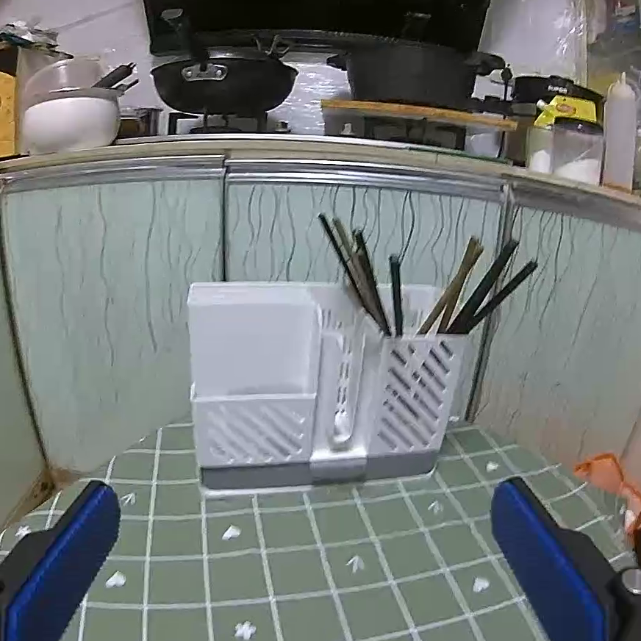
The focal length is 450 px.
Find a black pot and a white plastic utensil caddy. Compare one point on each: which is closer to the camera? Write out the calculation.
Black pot: at (390, 72), depth ~ 76.9 cm
White plastic utensil caddy: at (304, 394), depth ~ 38.0 cm
Comparison: 38.0 < 76.9
Closer: white plastic utensil caddy
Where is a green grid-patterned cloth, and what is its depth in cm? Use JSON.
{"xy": [267, 639], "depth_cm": 27.7}
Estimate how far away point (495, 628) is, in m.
0.282
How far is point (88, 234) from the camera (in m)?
0.697
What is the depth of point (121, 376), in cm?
81.4
